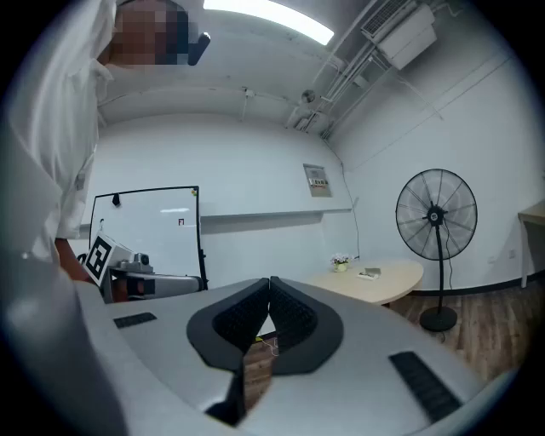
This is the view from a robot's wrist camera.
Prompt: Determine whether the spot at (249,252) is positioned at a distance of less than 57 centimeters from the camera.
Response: No.

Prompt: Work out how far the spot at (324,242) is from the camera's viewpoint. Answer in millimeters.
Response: Roughly 1828 millimeters.

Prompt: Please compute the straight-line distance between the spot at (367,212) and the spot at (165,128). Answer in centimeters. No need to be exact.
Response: Roughly 334 centimeters.

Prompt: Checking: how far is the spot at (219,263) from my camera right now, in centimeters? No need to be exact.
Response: Roughly 125 centimeters.

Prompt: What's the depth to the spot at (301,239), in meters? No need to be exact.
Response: Roughly 1.69 meters.

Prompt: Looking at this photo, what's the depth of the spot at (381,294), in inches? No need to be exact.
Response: Roughly 19 inches.

